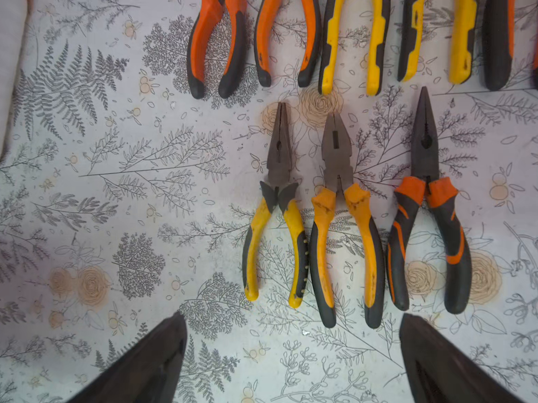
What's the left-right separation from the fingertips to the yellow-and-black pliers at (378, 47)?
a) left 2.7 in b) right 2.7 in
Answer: b)
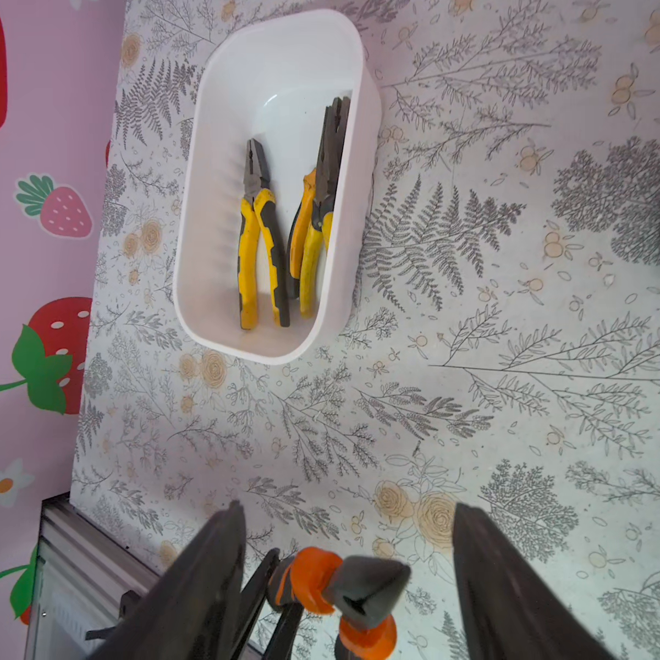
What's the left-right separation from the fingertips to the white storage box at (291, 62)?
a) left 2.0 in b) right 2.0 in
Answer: a)
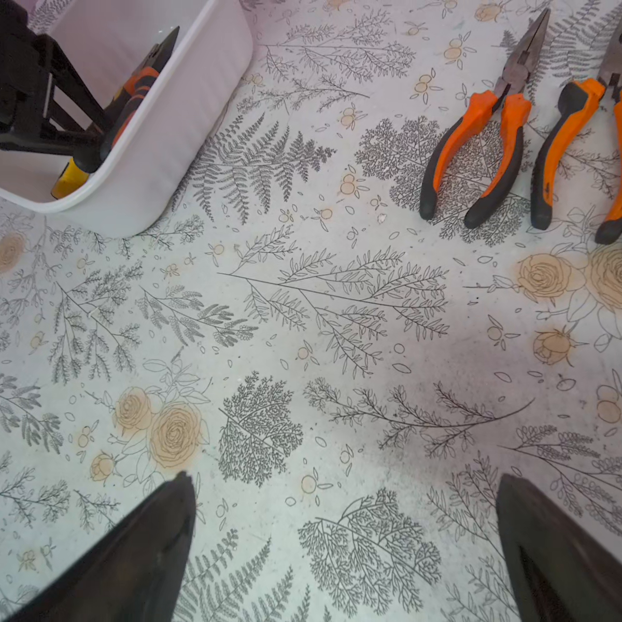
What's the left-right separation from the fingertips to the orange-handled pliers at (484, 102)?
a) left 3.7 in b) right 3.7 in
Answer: b)
